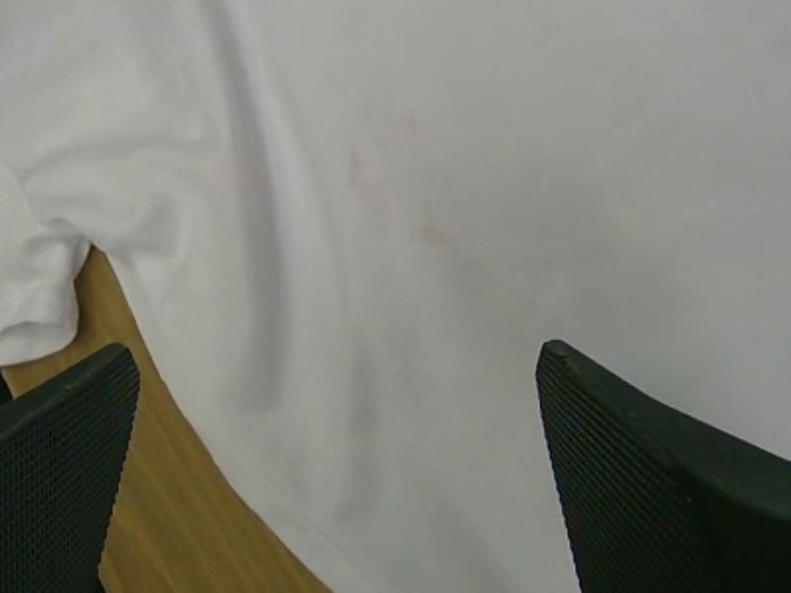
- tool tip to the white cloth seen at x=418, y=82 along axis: 16cm
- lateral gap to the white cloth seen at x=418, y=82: right by 3cm
